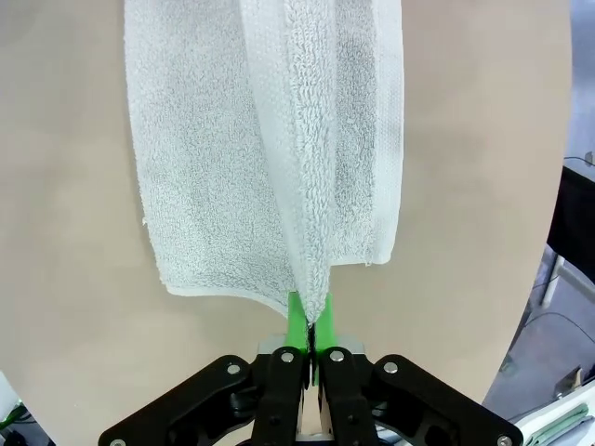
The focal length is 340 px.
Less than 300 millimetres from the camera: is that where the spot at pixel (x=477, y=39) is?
Yes

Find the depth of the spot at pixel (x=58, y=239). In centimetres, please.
20.9 centimetres

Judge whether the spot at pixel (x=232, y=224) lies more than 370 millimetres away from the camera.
No

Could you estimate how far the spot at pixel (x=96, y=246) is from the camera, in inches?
8.5 inches

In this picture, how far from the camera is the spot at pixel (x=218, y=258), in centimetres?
20.8 centimetres

